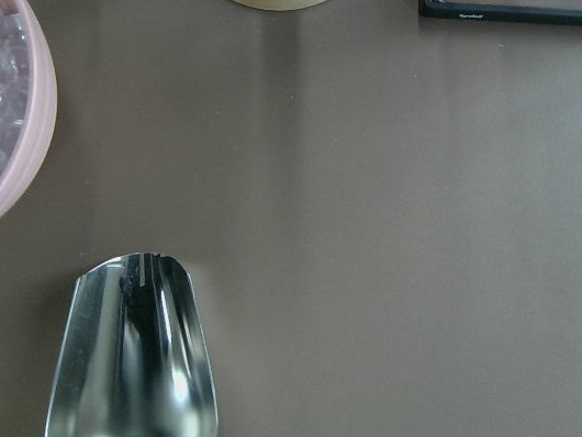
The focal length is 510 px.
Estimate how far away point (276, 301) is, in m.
0.33
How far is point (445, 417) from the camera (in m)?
0.33
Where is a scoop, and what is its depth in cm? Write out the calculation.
Pixel: (134, 370)
Edges: (62, 344), (204, 344)
Size in the image = 204 − 62 = 142 px
True size ≈ 8.4 cm
Distance = focal length × true size ÷ size in the image = 510 × 8.4 ÷ 142 = 30.2 cm
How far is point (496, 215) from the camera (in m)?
0.34
